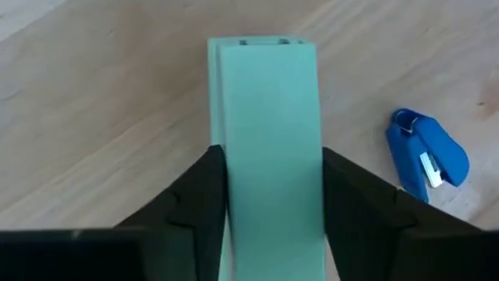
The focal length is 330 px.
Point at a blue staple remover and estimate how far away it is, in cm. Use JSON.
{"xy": [427, 153], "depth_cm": 13.6}
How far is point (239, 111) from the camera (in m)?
0.089
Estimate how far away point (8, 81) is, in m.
0.107
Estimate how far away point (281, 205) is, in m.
0.089
